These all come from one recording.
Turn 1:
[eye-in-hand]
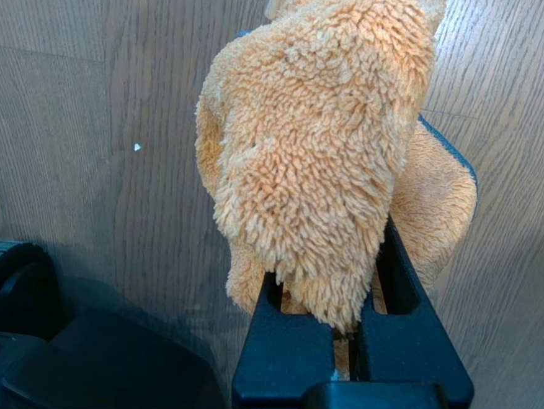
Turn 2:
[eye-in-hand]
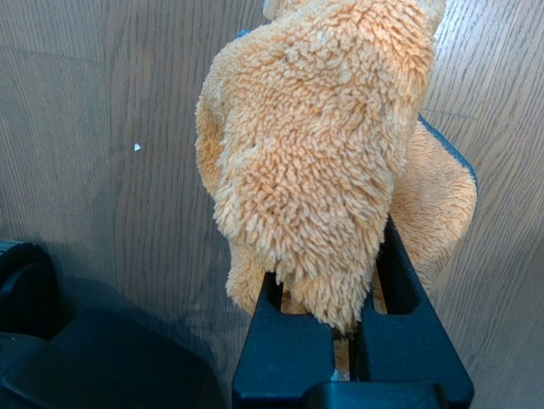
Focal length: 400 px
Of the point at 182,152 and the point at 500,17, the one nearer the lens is the point at 500,17.
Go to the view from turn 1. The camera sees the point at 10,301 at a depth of 42 cm.
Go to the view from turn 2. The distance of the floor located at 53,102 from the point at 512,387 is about 69 cm.
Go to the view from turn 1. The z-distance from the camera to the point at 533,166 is 41 cm.
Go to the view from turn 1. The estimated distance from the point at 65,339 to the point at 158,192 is 18 cm.
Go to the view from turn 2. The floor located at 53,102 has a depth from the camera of 43 cm.
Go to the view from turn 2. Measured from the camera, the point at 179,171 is 45 cm away.
